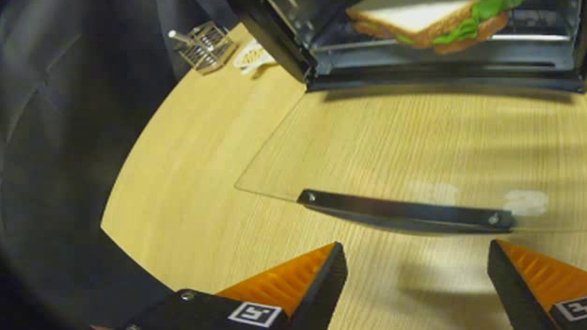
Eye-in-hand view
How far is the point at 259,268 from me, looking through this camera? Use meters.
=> Somewhere near 0.318 meters.
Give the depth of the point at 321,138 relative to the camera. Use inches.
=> Depth: 13.3 inches.
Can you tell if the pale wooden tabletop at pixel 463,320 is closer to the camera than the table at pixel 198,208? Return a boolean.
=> True
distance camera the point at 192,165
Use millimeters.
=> Approximately 490 millimeters.
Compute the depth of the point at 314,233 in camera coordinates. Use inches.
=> 11.4 inches.
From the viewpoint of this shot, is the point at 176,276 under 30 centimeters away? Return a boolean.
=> False
